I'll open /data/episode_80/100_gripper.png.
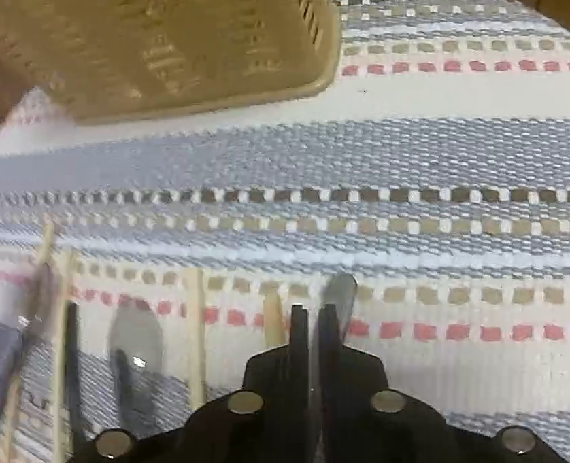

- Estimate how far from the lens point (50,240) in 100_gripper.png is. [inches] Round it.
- 9 inches
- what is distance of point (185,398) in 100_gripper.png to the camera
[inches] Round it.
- 7 inches
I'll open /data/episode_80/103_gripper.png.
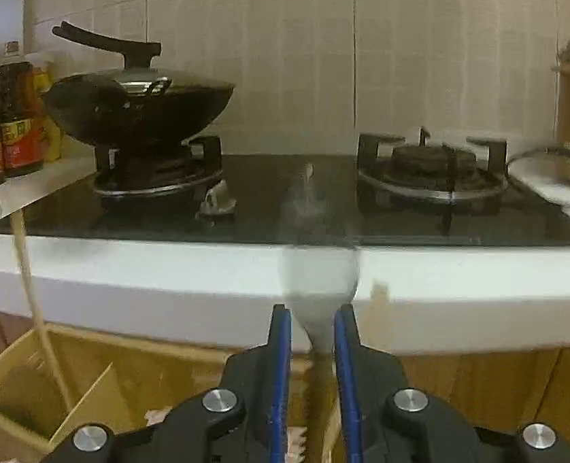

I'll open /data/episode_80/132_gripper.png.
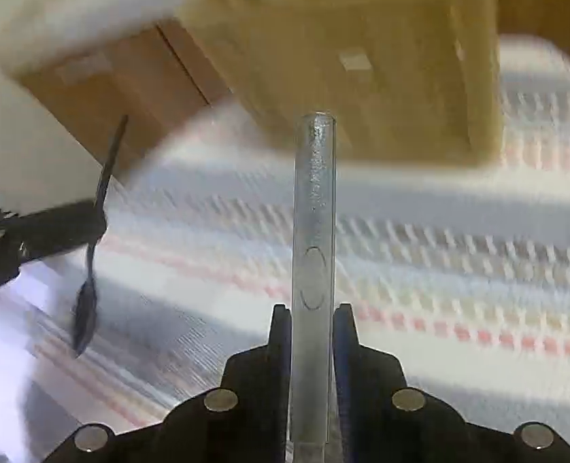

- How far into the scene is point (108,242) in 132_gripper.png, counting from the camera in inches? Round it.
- 15 inches
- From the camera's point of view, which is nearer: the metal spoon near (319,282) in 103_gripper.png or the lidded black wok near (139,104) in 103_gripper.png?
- the metal spoon
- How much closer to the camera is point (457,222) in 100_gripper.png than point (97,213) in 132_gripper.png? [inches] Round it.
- 1 inch
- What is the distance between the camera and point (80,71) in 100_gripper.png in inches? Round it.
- 8 inches
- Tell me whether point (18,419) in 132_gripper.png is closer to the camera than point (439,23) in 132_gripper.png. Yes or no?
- no
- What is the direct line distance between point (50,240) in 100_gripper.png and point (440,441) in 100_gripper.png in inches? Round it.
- 10 inches
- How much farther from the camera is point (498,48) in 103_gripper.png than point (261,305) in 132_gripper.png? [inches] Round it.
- 17 inches
